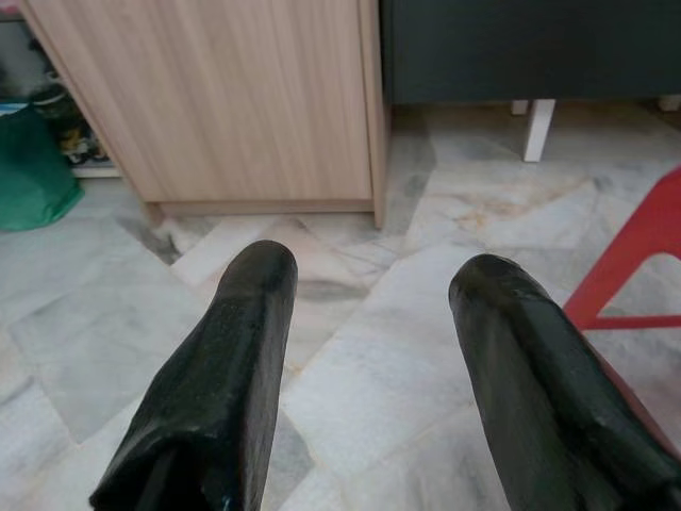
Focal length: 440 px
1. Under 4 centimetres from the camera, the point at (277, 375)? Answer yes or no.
no
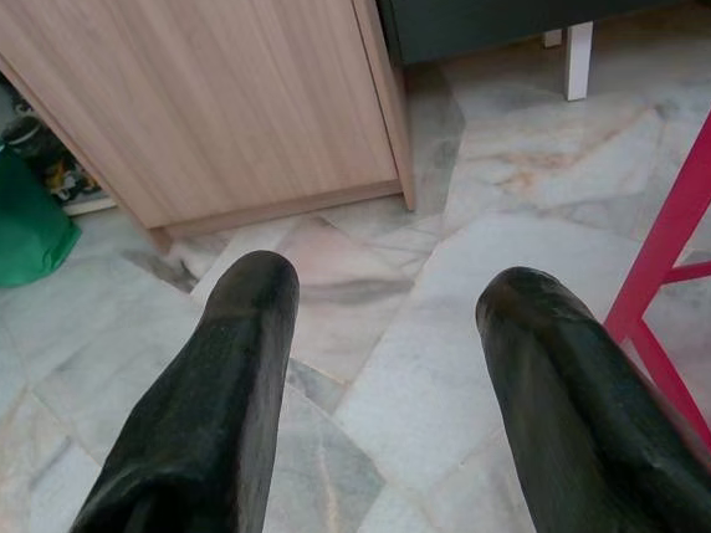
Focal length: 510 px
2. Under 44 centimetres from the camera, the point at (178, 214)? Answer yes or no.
no
